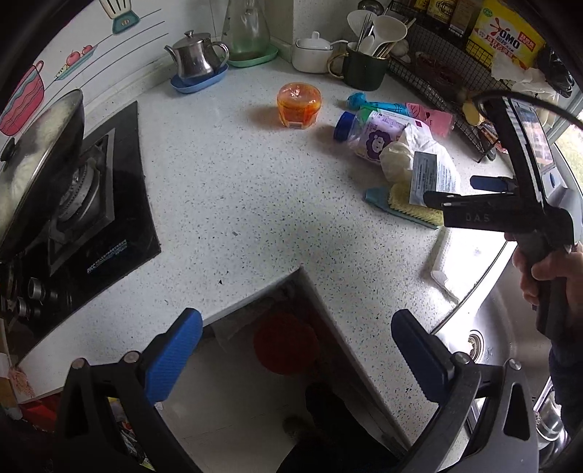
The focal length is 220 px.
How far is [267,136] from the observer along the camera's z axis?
0.944ft

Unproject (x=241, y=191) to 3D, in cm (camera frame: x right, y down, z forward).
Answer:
(-6.4, -6.3, 25.6)

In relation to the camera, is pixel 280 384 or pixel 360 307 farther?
pixel 280 384

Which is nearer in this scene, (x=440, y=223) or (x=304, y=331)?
(x=440, y=223)

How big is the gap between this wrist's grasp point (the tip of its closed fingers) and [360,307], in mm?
114

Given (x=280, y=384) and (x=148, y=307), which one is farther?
(x=280, y=384)

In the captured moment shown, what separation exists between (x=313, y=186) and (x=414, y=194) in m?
0.119

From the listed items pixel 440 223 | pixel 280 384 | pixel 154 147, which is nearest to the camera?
pixel 440 223

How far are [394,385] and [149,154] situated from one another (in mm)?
455

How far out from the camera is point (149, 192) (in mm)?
255

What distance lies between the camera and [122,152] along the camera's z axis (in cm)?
27.3

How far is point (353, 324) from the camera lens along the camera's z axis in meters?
0.211

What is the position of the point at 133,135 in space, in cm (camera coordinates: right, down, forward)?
(-28.7, -19.4, 28.7)

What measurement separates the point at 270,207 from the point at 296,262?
0.071 metres

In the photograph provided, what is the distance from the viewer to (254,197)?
254mm

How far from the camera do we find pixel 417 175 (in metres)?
0.208

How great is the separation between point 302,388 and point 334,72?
1.103 metres

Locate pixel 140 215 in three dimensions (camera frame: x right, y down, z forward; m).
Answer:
(-0.199, -0.037, 0.238)

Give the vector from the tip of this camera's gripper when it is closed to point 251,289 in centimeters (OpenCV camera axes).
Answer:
(-4.4, 1.1, 9.0)

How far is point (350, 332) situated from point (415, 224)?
15.4 cm

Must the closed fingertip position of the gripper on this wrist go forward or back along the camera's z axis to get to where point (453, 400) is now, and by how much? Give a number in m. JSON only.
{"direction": "back", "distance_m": 0.086}

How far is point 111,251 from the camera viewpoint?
0.221m

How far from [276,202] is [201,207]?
0.091 metres

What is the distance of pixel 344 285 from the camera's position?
0.735 feet

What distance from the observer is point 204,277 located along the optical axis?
0.730 ft

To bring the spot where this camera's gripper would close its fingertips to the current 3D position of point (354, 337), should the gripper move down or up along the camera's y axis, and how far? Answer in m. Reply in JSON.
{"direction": "down", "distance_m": 0.060}

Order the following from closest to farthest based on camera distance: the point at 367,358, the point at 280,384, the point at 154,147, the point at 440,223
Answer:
the point at 367,358 < the point at 440,223 < the point at 154,147 < the point at 280,384
